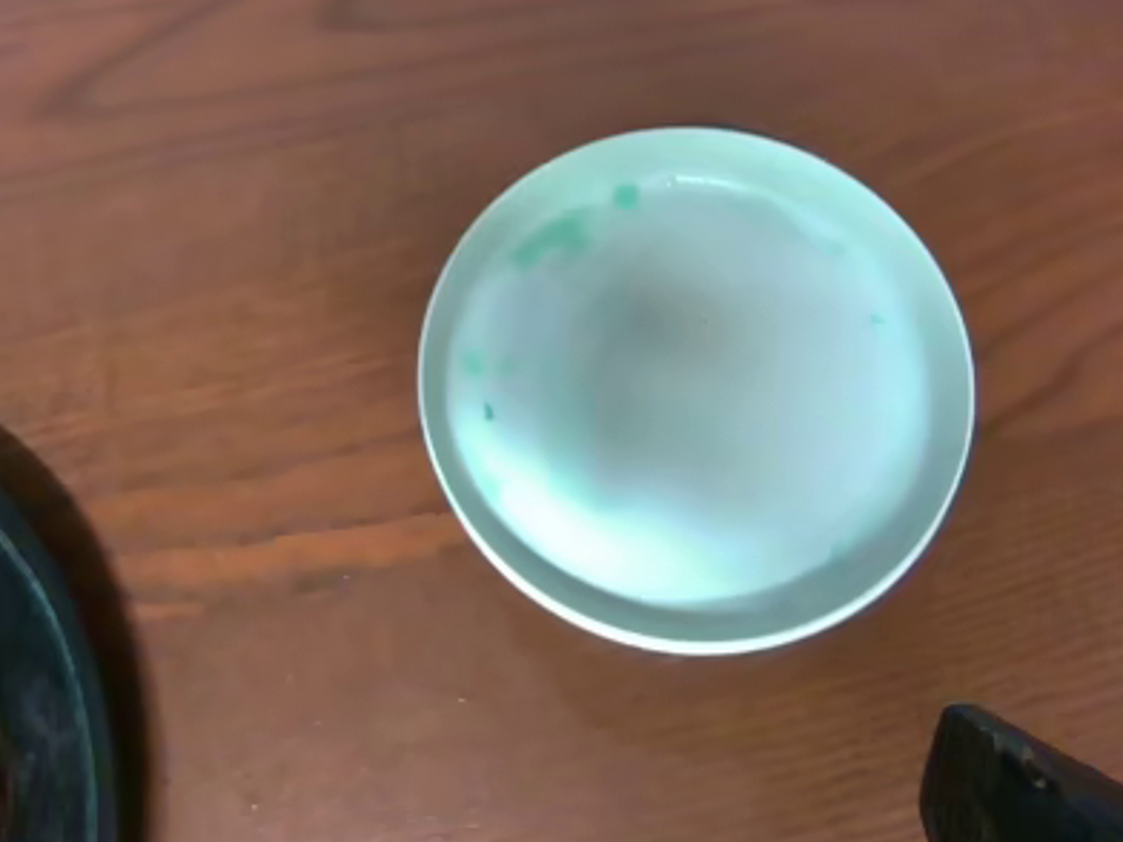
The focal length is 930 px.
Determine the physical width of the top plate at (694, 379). Something like 18.9 centimetres.
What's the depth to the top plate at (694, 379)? Somewhere near 33.6 centimetres.
